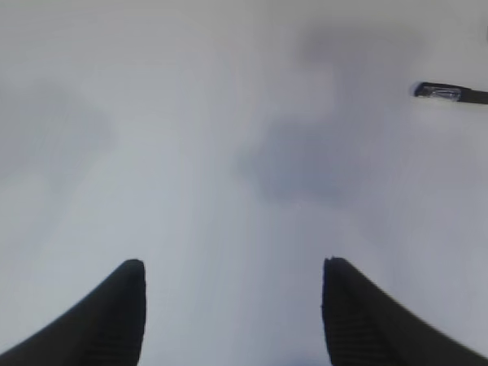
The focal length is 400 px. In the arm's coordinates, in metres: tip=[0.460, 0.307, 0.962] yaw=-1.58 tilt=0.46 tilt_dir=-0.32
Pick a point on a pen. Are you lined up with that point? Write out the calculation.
Pen: pixel (449, 93)
Where the gripper would land: (195, 238)
Gap right in the picture: about 0.209 m
Gap up in the picture: about 0.121 m
Picture right, in the arm's axes = (cos(yaw), sin(yaw)) = (cos(-1.58), sin(-1.58)) = (-0.009, -1.000)
Picture up, in the arm's axes = (-sin(yaw), cos(yaw)) = (1.000, -0.009)
Move = gap right * picture right + gap up * picture up = 0.209 * (-0.009, -1.000) + 0.121 * (1.000, -0.009) = (0.119, -0.210) m
Goal = tip + move = (0.460, 0.307) + (0.119, -0.210) = (0.579, 0.097) m
Distance to move = sqrt(0.119^2 + (-0.210)^2) = 0.241 m
Lined up (within 0.02 m)? 0.241 >= 0.02, so no
